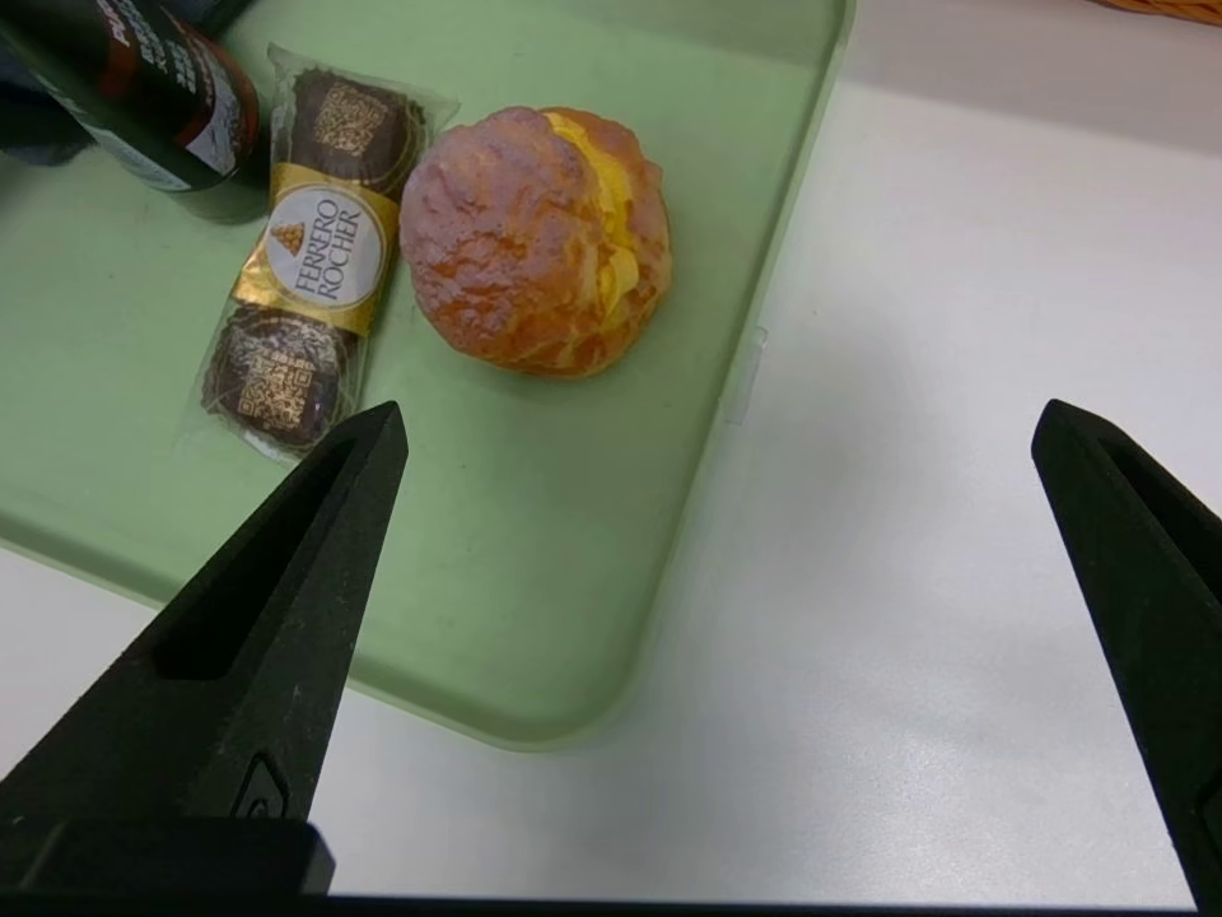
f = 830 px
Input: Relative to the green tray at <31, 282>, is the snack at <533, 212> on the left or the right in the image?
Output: right
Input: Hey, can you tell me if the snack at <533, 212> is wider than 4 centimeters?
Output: yes
